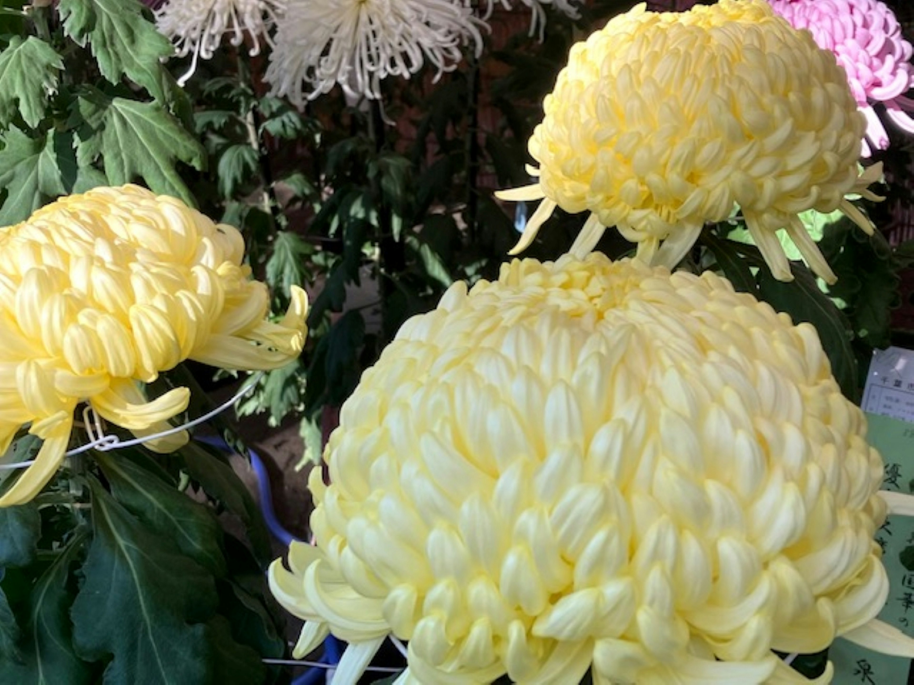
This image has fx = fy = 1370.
Question: What's the grasp width for the green stem at column 473, row 147 (m)?
Answer: Around 0.008 m across.

Question: How far away does the thin metal wire at column 325, row 666 sit from the point where this was shot (m)?
Answer: I'd say 0.496 m.

